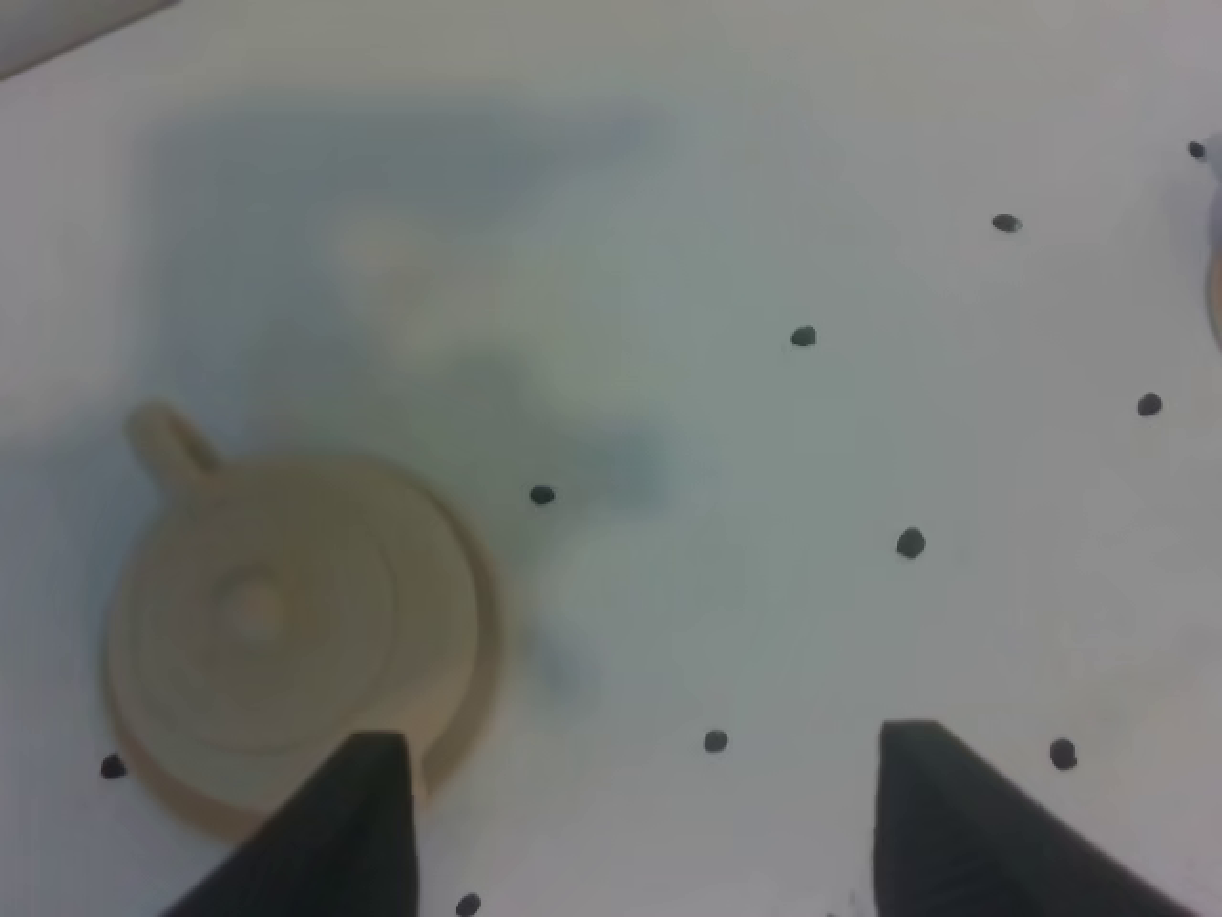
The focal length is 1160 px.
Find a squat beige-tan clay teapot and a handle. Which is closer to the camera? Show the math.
Squat beige-tan clay teapot: at (294, 612), depth ≈ 27.0 cm
Handle: at (176, 453), depth ≈ 33.6 cm
Depths: 27.0 < 33.6
Closer to the camera: squat beige-tan clay teapot
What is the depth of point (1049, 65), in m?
0.380
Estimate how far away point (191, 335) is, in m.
0.347
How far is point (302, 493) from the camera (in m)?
0.285
